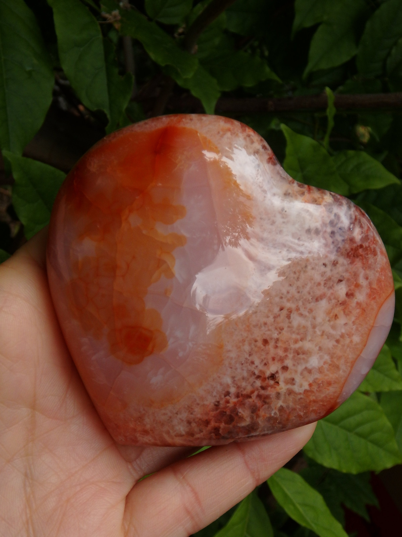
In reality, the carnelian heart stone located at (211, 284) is 9.3 cm wide.
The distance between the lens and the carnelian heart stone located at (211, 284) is 18.9 cm.
